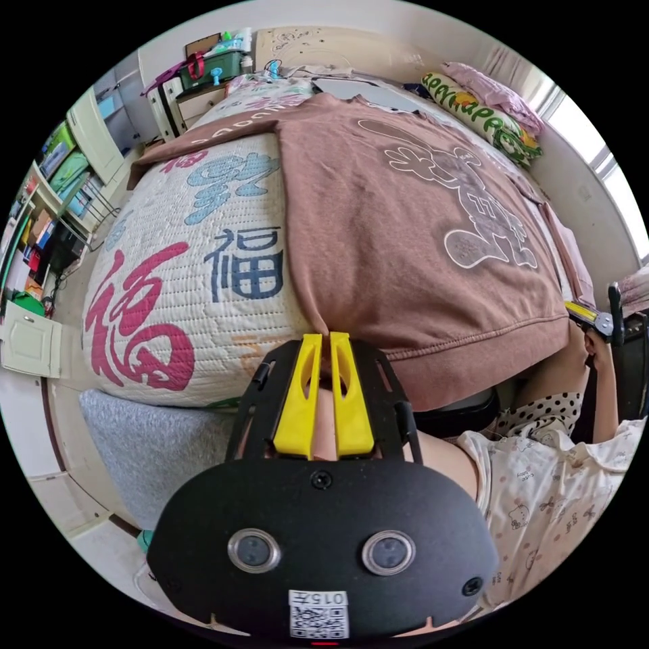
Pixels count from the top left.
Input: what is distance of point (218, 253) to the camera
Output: I'd estimate 7.4 in.
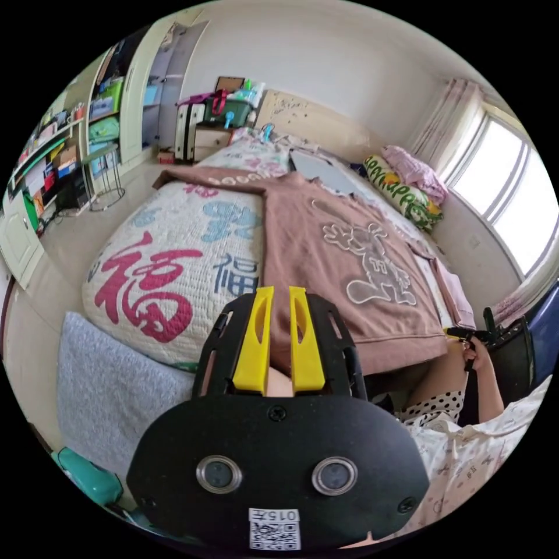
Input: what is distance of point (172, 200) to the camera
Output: I'd estimate 15.1 in.
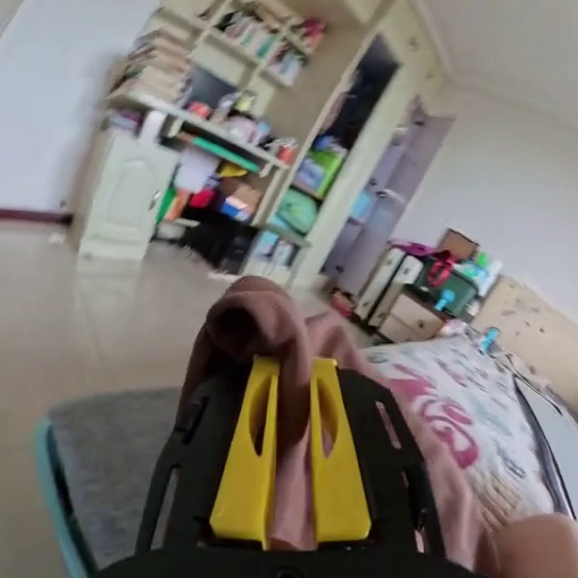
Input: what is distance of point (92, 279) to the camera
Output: I'd estimate 59.3 in.
